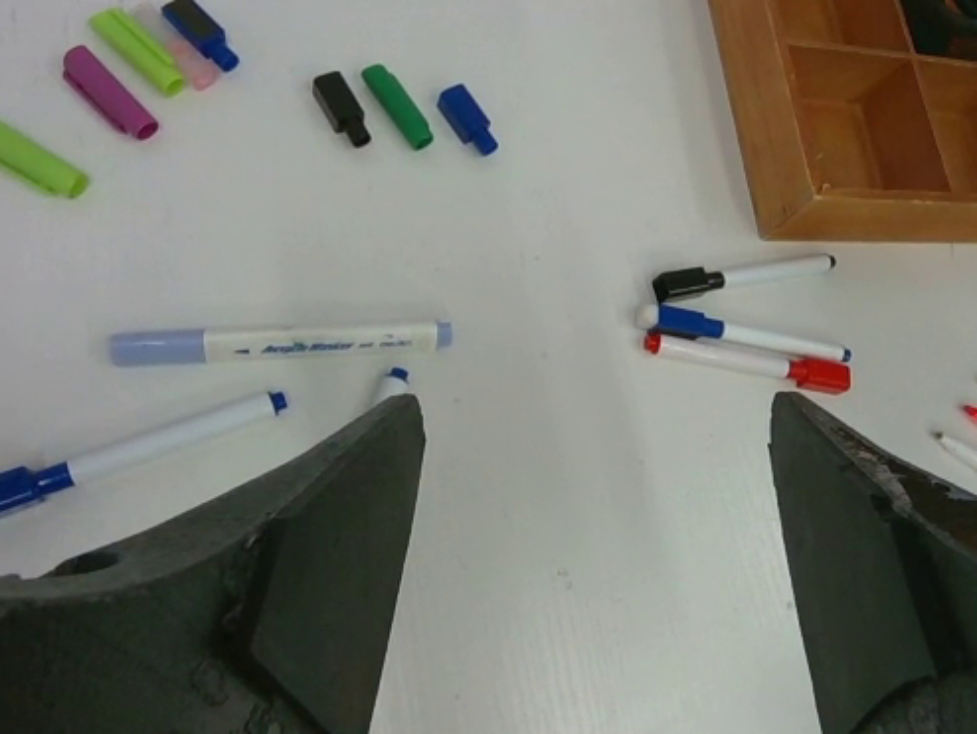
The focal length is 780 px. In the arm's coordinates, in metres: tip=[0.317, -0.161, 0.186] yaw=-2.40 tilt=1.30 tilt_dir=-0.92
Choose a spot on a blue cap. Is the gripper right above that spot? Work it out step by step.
Blue cap: pixel (182, 347)
Going straight down, the gripper lands at: (452, 525)
Gap right in the picture ≈ -0.104 m
Gap up in the picture ≈ 0.057 m
Picture right, in the arm's axes = (cos(yaw), sin(yaw)) = (cos(-2.40), sin(-2.40)) = (-0.737, -0.675)
Picture up, in the arm's axes = (-sin(yaw), cos(yaw)) = (0.675, -0.737)
Move = gap right * picture right + gap up * picture up = -0.104 * (-0.737, -0.675) + 0.057 * (0.675, -0.737) = (0.115, 0.028) m
New position = tip + move = (0.317, -0.161) + (0.115, 0.028) = (0.432, -0.133) m
Length of the move = sqrt(0.115^2 + 0.028^2) = 0.118 m
Lined up (within 0.02 m)? 0.118 >= 0.02, so no
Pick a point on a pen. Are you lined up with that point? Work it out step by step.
Pen: pixel (964, 452)
Going straight down, the gripper lands at: (452, 525)
Gap right in the picture ≈ 0.253 m
Gap up in the picture ≈ 0.045 m
Picture right, in the arm's axes = (cos(yaw), sin(yaw)) = (cos(-2.40), sin(-2.40)) = (-0.737, -0.675)
Picture up, in the arm's axes = (-sin(yaw), cos(yaw)) = (0.675, -0.737)
Move = gap right * picture right + gap up * picture up = 0.253 * (-0.737, -0.675) + 0.045 * (0.675, -0.737) = (-0.156, -0.204) m
New position = tip + move = (0.317, -0.161) + (-0.156, -0.204) = (0.161, -0.365) m
Length of the move = sqrt((-0.156)^2 + (-0.204)^2) = 0.257 m
Lined up (within 0.02 m)? 0.257 >= 0.02, so no
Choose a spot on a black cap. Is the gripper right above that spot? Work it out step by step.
Black cap: pixel (679, 283)
Going straight down, the gripper lands at: (452, 525)
Gap right in the picture ≈ 0.094 m
Gap up in the picture ≈ 0.110 m
Picture right, in the arm's axes = (cos(yaw), sin(yaw)) = (cos(-2.40), sin(-2.40)) = (-0.737, -0.675)
Picture up, in the arm's axes = (-sin(yaw), cos(yaw)) = (0.675, -0.737)
Move = gap right * picture right + gap up * picture up = 0.094 * (-0.737, -0.675) + 0.110 * (0.675, -0.737) = (0.005, -0.145) m
New position = tip + move = (0.317, -0.161) + (0.005, -0.145) = (0.322, -0.306) m
Length of the move = sqrt(0.005^2 + (-0.145)^2) = 0.145 m
Lined up (within 0.02 m)? 0.145 >= 0.02, so no
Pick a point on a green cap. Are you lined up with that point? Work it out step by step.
Green cap: pixel (384, 86)
Going straight down, the gripper lands at: (452, 525)
Gap right in the picture ≈ -0.046 m
Gap up in the picture ≈ 0.185 m
Picture right, in the arm's axes = (cos(yaw), sin(yaw)) = (cos(-2.40), sin(-2.40)) = (-0.737, -0.675)
Picture up, in the arm's axes = (-sin(yaw), cos(yaw)) = (0.675, -0.737)
Move = gap right * picture right + gap up * picture up = -0.046 * (-0.737, -0.675) + 0.185 * (0.675, -0.737) = (0.159, -0.105) m
New position = tip + move = (0.317, -0.161) + (0.159, -0.105) = (0.476, -0.266) m
Length of the move = sqrt(0.159^2 + (-0.105)^2) = 0.191 m
Lined up (within 0.02 m)? 0.191 >= 0.02, so no
